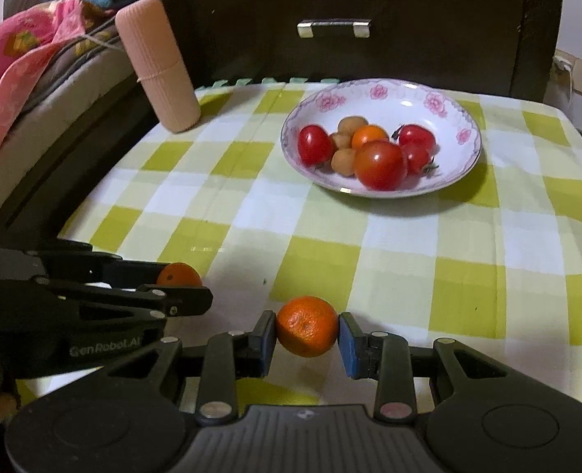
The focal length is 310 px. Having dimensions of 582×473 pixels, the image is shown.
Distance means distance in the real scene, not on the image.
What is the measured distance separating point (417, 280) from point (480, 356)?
13.4 cm

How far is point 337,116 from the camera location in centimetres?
31.1

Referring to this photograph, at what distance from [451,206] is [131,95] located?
46.5 cm

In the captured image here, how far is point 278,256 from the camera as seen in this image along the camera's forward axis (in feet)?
0.777

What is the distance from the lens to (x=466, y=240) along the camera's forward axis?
0.208 meters

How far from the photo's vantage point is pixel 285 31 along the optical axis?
1.150 ft

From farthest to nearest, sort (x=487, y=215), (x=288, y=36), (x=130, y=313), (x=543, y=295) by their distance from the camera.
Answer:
1. (x=288, y=36)
2. (x=487, y=215)
3. (x=543, y=295)
4. (x=130, y=313)

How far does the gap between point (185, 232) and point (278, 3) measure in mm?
315

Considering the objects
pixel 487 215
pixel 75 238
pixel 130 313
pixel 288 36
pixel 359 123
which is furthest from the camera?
pixel 288 36

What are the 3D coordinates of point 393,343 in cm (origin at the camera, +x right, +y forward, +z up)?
(3.2, 8.8, -3.4)

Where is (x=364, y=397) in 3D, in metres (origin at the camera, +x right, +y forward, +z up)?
(0.044, 0.162, -0.096)

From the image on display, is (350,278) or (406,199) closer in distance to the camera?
(350,278)

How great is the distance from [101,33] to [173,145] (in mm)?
231

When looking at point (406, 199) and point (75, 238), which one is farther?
point (75, 238)

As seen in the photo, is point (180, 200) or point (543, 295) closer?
point (543, 295)

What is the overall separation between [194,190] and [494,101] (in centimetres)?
36.8

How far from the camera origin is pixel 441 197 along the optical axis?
0.236 meters

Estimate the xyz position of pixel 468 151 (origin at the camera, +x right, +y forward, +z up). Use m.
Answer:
(0.152, 0.225, 0.075)

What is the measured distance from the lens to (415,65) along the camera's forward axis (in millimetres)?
320

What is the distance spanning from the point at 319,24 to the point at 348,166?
0.704 feet

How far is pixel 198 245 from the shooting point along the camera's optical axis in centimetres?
25.8

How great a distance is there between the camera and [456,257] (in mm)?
202

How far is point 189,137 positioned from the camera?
0.368m
